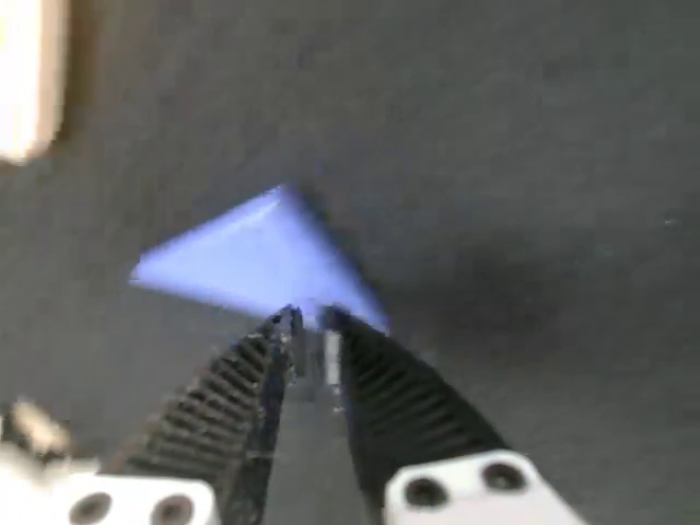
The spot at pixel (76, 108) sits 11 cm from the camera.
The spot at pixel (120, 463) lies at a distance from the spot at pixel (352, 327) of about 6 cm.
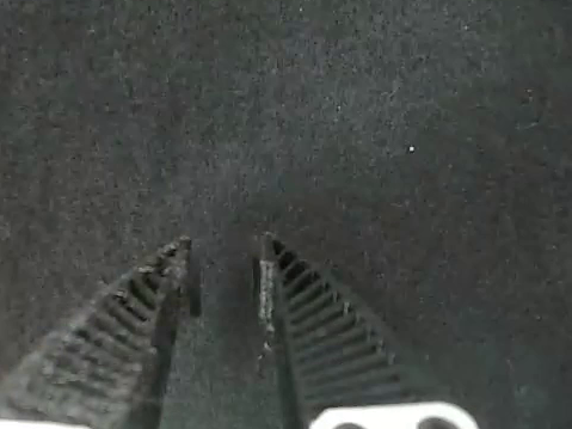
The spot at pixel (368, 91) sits 14 cm from the camera.
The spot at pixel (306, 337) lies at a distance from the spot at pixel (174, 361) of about 6 cm.
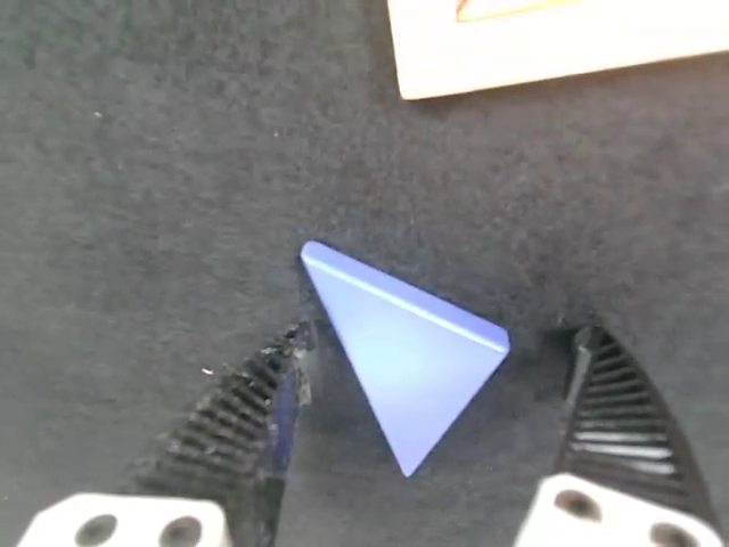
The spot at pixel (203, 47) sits 10 cm from the camera.
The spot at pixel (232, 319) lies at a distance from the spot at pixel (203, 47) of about 6 cm.
